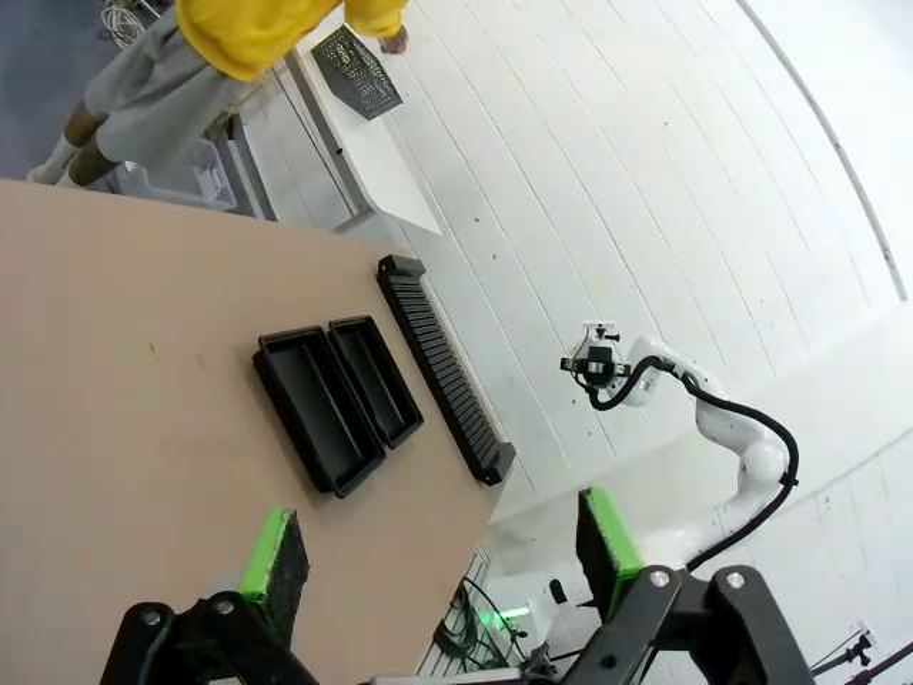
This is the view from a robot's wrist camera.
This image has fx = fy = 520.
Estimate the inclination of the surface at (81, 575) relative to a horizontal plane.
0°

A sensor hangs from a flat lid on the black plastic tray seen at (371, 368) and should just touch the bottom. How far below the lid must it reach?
1.0 inches

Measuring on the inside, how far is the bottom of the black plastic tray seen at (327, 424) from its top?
1.0 inches

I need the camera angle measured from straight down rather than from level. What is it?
75°

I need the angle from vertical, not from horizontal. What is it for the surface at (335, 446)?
89°

